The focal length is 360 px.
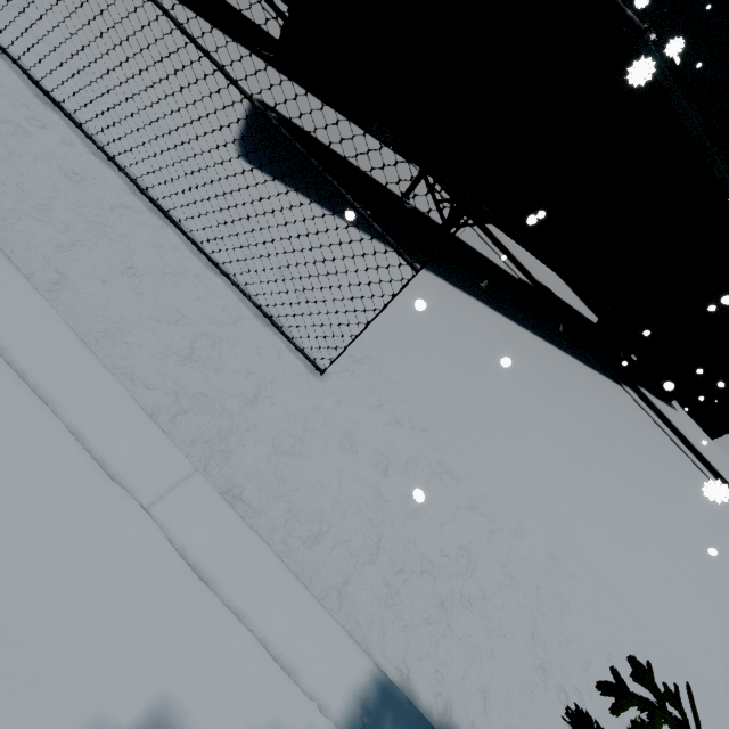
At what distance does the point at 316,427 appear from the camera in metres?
3.12

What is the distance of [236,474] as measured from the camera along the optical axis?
2.49 meters

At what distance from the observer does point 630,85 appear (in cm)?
496

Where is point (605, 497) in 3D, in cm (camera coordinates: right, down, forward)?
(397, 218, 600)

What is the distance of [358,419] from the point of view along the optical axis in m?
3.46

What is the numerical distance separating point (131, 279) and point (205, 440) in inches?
57.0

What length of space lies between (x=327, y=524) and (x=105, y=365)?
1.82 meters

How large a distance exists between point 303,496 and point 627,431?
914 cm

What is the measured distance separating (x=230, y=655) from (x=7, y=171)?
3.69m

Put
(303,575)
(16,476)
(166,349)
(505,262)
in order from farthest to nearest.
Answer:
(505,262)
(166,349)
(303,575)
(16,476)

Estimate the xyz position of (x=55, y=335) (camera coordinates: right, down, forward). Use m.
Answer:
(-1.82, -0.17, 2.14)

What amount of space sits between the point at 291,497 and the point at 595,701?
132 inches

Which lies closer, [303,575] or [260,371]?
[303,575]

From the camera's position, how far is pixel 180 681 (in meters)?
1.65

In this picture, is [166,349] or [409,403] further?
[409,403]

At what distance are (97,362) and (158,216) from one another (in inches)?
74.3

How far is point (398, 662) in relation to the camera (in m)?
2.42

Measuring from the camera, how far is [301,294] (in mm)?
4047

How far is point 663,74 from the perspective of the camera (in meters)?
4.88

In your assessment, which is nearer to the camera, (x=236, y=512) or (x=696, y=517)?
(x=236, y=512)

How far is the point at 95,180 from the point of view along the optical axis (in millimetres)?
3225

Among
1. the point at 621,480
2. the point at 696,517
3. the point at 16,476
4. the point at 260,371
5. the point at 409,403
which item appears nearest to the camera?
the point at 16,476

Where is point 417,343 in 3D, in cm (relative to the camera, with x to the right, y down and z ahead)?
(75, -30, 520)
